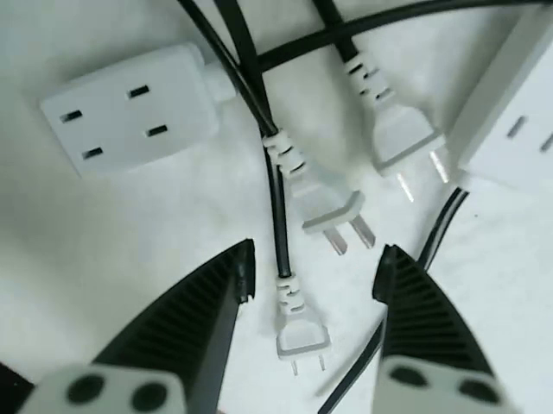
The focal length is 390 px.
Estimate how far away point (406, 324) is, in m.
0.092
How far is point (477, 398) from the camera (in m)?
0.071
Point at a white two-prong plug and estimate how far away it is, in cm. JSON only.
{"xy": [403, 137], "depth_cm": 13.5}
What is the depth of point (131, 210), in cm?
16.0
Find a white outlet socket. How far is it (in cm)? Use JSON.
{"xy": [136, 111], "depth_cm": 12.2}
